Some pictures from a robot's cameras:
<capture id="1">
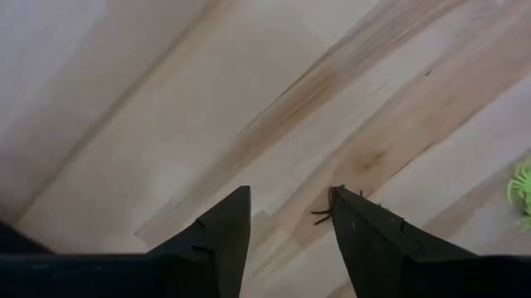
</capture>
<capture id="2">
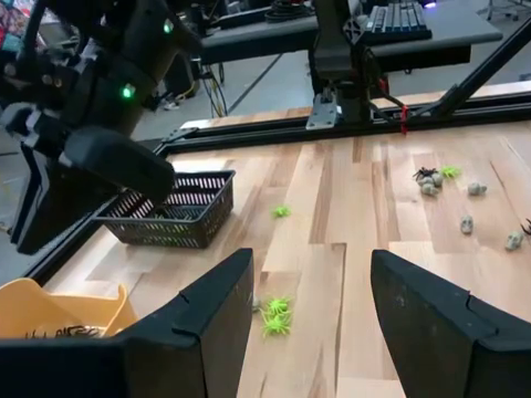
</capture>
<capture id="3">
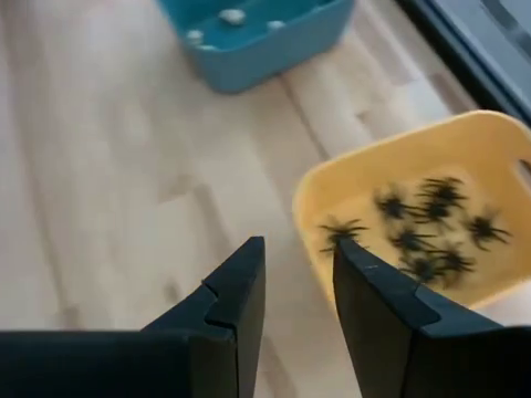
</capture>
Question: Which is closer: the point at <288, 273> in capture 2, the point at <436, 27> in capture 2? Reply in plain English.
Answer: The point at <288, 273> in capture 2, by the look of it.

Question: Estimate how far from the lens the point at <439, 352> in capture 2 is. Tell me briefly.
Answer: Roughly 0.067 m from the viewpoint.

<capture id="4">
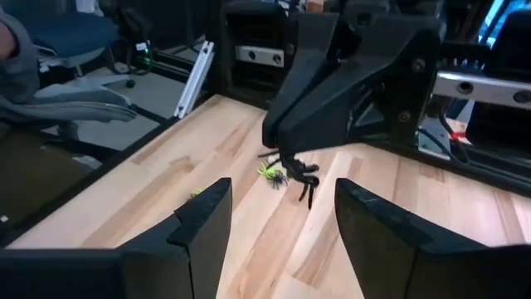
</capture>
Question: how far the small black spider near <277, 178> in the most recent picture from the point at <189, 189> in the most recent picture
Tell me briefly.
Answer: About 0.125 m apart.

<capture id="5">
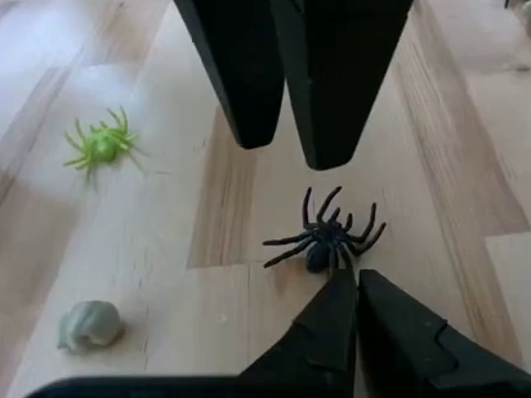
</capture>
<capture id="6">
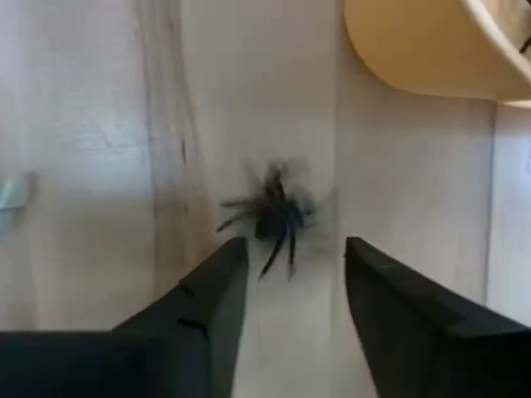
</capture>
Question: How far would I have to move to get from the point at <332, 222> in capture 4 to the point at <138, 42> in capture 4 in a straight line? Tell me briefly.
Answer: My estimate is 0.605 m.

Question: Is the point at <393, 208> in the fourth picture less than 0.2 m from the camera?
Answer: Yes.

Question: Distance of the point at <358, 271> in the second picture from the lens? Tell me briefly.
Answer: I'd estimate 0.351 m.

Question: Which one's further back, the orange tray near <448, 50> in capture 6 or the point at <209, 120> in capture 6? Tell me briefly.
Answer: The point at <209, 120> in capture 6.

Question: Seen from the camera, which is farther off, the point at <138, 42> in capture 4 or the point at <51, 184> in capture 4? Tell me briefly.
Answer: Probably the point at <138, 42> in capture 4.

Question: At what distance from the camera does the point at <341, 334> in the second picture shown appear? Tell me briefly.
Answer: Around 0.294 m.

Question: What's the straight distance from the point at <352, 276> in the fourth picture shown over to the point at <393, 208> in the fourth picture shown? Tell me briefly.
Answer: Roughly 0.251 m in a straight line.

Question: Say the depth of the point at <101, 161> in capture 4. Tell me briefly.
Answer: Roughly 0.387 m from the viewpoint.

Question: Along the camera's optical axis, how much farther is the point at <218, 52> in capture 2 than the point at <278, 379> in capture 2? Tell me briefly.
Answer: 0.713 m, approximately.

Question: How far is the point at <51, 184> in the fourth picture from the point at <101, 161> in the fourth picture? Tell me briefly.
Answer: I'd say 0.065 m.

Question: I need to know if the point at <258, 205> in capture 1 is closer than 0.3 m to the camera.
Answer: Yes.

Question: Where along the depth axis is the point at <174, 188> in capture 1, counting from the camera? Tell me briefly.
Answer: Roughly 0.159 m from the viewpoint.

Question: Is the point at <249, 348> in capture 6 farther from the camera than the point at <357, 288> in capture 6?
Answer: Yes.

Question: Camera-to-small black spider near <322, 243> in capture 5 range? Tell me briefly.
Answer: Depth: 0.118 m.

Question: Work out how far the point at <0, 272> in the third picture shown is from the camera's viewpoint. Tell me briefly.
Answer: Around 0.249 m.

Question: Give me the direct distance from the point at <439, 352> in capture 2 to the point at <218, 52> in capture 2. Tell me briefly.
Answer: Around 1.028 m, point to point.

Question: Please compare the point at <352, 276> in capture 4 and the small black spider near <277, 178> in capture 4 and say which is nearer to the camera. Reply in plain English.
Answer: The point at <352, 276> in capture 4, by the look of it.

